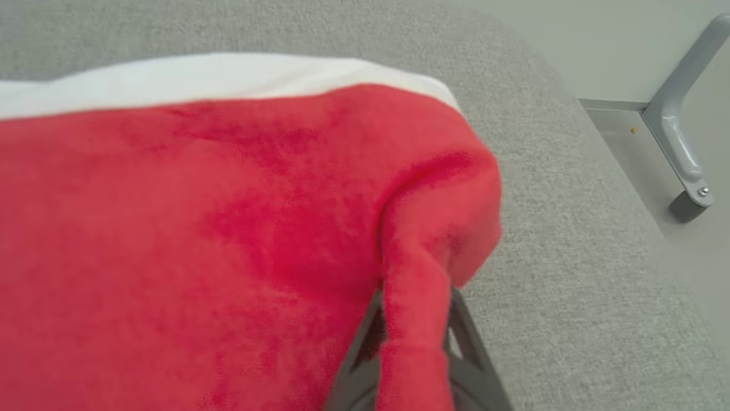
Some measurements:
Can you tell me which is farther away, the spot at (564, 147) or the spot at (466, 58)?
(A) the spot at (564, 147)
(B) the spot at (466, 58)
(B)
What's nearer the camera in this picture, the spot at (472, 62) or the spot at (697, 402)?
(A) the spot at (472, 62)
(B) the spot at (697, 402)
(B)
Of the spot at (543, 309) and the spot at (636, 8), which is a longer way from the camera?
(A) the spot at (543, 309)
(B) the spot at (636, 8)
(B)
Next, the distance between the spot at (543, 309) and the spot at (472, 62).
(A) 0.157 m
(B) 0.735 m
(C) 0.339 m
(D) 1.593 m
(A)
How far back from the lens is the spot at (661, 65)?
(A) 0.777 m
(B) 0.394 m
(A)
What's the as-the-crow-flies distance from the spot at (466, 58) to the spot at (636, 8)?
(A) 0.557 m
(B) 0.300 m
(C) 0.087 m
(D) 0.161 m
(A)
